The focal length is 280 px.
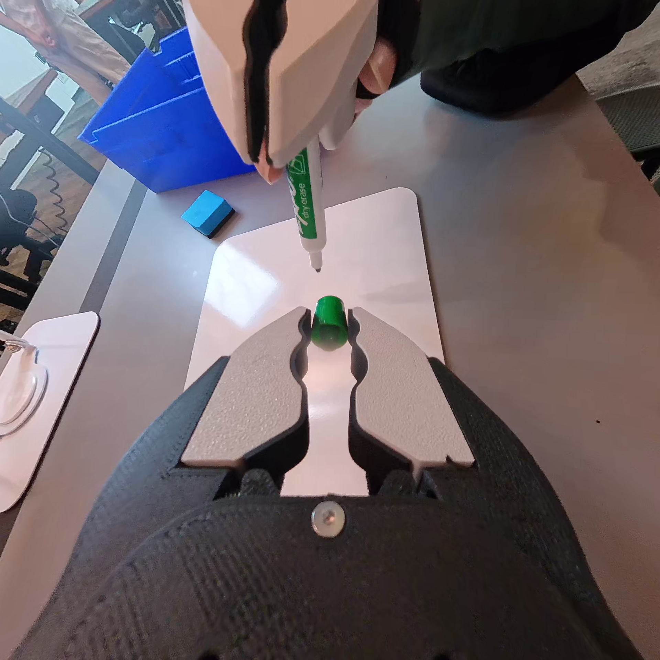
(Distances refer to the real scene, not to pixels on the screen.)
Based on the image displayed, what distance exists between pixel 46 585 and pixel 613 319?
18.24 inches

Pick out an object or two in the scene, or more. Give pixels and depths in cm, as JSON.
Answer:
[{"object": "green marker cap", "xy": [327, 323], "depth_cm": 12.6}, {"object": "green dry-erase marker", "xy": [308, 210], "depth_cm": 14.9}, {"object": "grey table", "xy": [518, 285], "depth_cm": 19.4}, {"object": "white whiteboard", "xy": [374, 242], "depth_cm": 25.3}, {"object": "blue eraser", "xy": [208, 218], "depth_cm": 33.3}]

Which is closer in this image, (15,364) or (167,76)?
(15,364)

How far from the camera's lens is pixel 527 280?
0.193m

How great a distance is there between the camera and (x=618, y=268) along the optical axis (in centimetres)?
17.6

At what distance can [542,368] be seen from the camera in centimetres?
16.9

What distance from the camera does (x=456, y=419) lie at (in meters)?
0.074

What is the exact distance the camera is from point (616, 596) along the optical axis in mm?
124

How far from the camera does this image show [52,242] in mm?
2023

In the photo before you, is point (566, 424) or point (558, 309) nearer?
point (566, 424)

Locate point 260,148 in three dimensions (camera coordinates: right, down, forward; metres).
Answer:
(-0.023, -0.060, 0.091)

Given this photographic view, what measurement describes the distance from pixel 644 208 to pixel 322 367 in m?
0.246

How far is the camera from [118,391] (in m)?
0.294

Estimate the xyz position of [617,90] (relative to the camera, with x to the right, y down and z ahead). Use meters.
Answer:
(1.145, -0.954, 1.101)

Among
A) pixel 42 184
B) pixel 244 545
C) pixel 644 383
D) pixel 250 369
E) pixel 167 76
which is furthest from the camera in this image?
pixel 42 184

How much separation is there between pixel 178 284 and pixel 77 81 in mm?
3069

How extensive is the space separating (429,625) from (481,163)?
0.308 m

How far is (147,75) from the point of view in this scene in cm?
43.4
